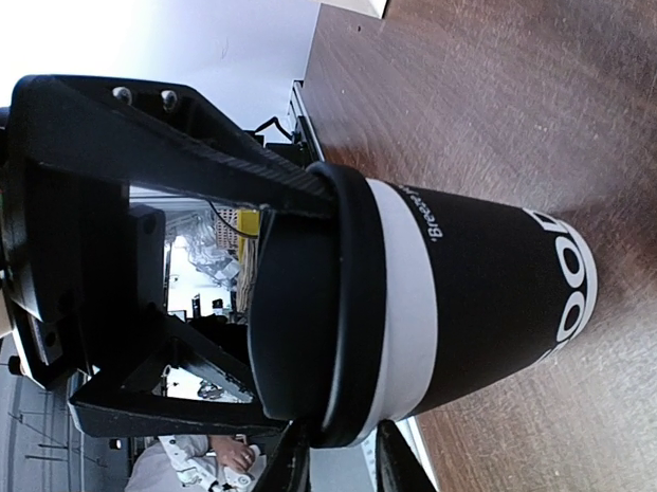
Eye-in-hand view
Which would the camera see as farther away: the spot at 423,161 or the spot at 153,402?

the spot at 423,161

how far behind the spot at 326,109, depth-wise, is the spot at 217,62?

approx. 10.9 cm

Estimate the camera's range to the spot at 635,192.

approx. 9.9 cm

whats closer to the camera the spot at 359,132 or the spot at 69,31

the spot at 359,132

